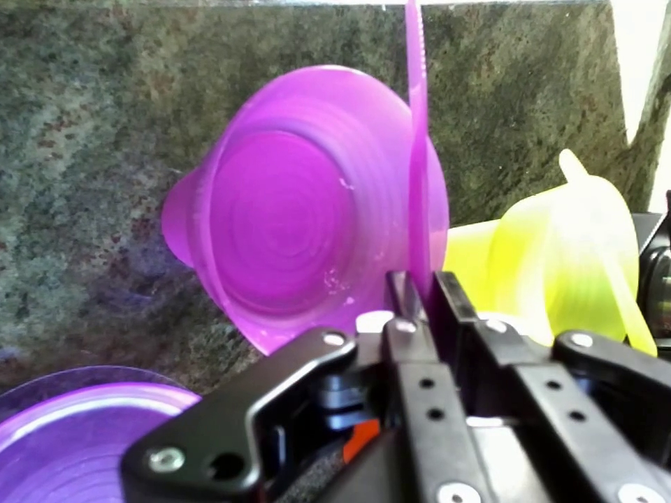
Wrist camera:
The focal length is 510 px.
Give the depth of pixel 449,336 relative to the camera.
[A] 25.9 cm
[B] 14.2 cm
[B]
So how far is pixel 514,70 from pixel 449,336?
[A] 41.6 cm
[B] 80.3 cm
[A]
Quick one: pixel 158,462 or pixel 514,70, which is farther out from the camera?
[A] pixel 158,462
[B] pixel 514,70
[B]
